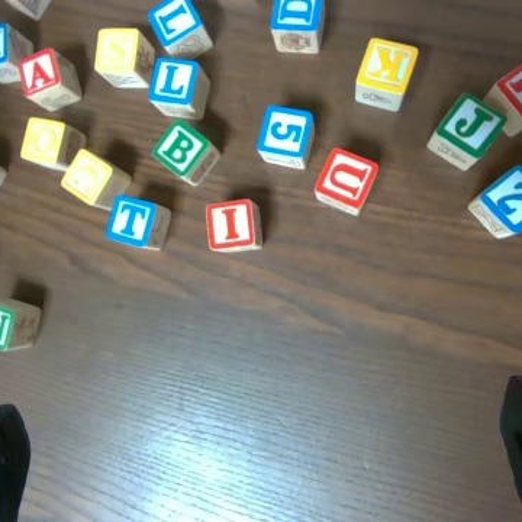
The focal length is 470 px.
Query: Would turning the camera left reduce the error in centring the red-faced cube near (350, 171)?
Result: No
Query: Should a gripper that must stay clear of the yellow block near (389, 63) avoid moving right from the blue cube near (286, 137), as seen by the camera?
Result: Yes
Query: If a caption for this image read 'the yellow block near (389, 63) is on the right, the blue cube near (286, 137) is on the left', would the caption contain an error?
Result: No
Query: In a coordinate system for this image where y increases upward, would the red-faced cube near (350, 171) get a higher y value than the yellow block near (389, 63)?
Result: No
